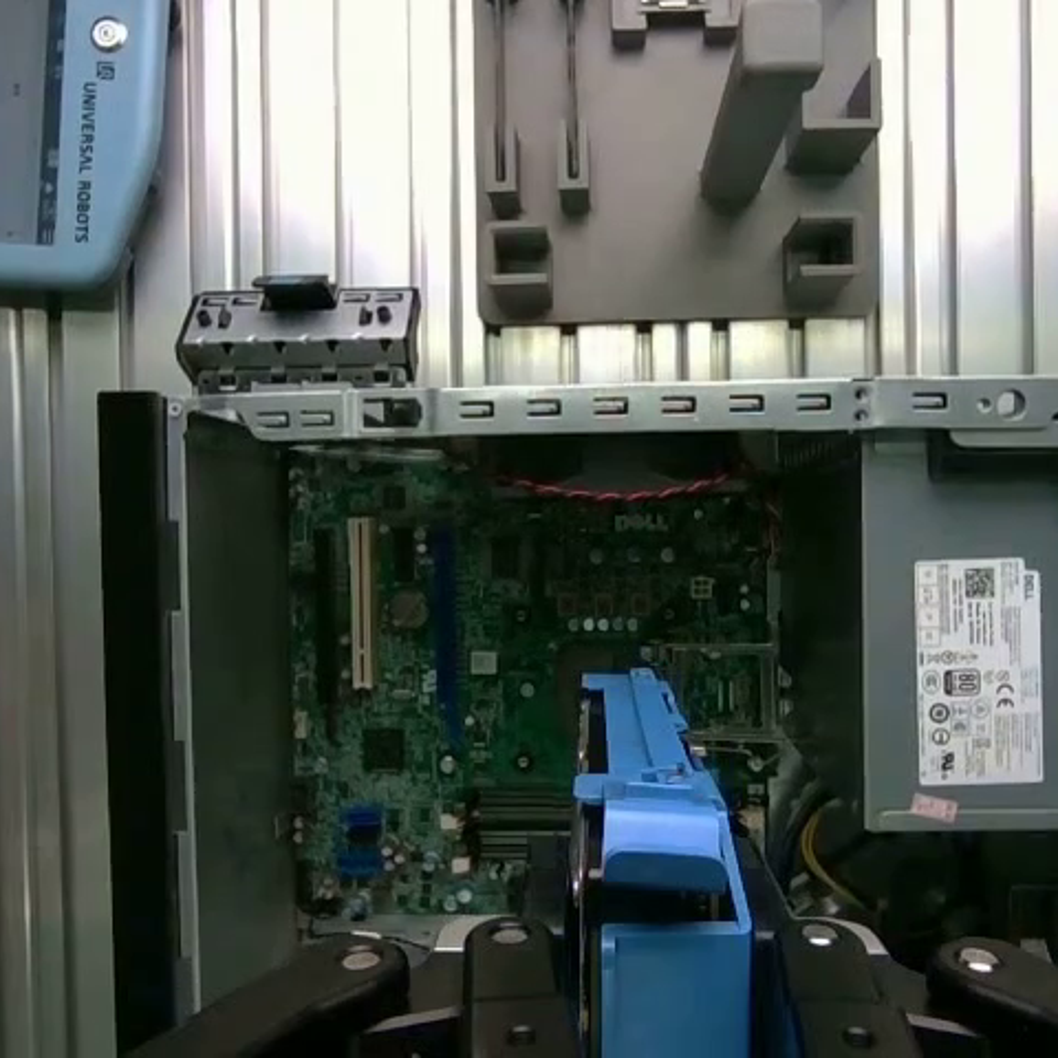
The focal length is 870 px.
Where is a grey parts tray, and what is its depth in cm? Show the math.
Pixel: (708, 192)
Endpoints: (479, 163), (876, 163)
Size in pixels = 876 - 479 = 397 px
True size ≈ 20.3 cm
Depth = focal length * true size / size in pixels = 870 * 20.3 / 397 = 44.5 cm
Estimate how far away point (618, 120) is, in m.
0.444
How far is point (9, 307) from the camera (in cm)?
46.4
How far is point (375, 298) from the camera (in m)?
0.334
